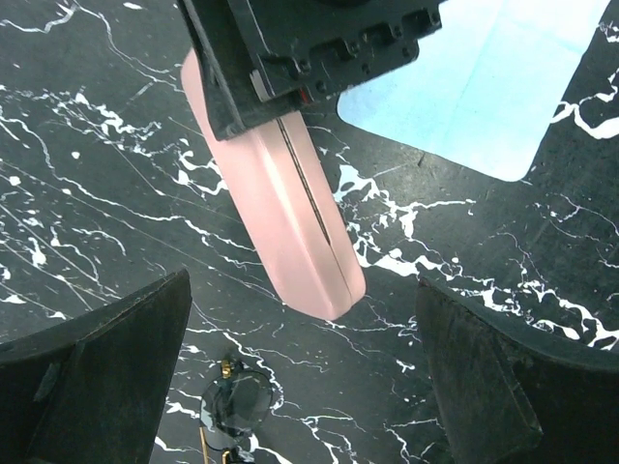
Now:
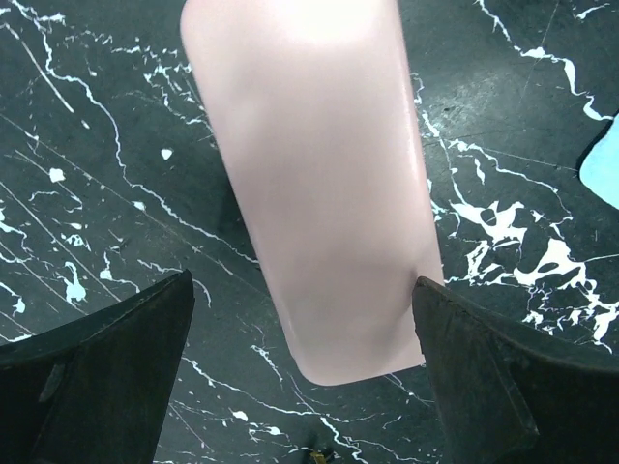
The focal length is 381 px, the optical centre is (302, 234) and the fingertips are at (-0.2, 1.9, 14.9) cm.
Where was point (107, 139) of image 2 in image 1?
[40, 152]
